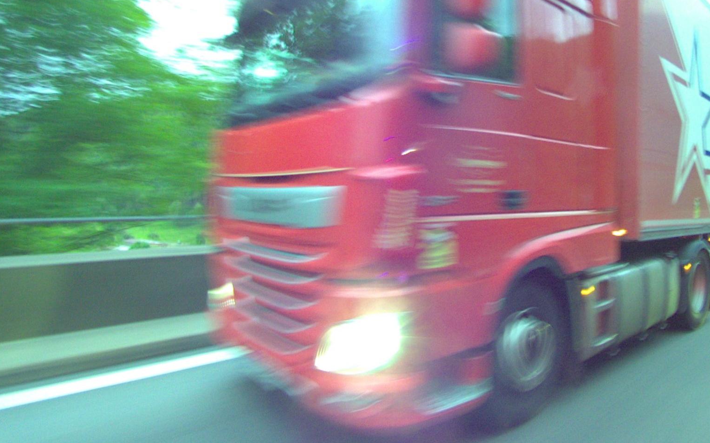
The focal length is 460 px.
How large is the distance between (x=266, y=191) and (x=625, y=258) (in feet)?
11.3

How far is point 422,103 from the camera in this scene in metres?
2.61

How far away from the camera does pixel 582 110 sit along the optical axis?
11.2ft

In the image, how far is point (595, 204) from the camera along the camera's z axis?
3.54 metres

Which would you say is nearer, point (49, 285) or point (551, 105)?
point (551, 105)

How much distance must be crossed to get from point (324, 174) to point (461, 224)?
1.17 metres

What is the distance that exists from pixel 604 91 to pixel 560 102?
0.76 meters

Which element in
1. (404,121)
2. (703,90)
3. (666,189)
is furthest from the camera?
(703,90)

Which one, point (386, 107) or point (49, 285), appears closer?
point (386, 107)

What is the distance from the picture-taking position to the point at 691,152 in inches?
195

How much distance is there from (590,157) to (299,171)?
2279 millimetres

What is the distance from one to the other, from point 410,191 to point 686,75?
165 inches

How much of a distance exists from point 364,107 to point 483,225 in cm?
107

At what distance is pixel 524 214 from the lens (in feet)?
9.70

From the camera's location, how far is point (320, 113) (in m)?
3.36

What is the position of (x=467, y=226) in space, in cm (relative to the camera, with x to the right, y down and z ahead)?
(67, 3, 269)

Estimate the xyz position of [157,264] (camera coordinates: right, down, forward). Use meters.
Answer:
(-2.19, 0.46, 5.31)

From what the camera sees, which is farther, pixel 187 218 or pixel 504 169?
pixel 187 218

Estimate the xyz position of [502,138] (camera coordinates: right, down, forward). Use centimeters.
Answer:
(92, -50, 280)

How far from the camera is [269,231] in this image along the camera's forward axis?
4076 millimetres

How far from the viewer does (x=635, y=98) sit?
4.09 metres

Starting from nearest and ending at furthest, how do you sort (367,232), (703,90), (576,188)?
(367,232), (576,188), (703,90)

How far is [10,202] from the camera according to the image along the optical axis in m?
11.8
